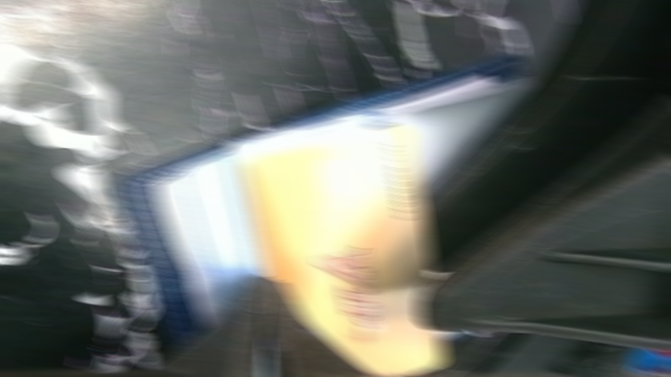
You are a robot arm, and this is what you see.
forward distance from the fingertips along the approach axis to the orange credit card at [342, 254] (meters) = 0.012
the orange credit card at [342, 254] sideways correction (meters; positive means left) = -0.025
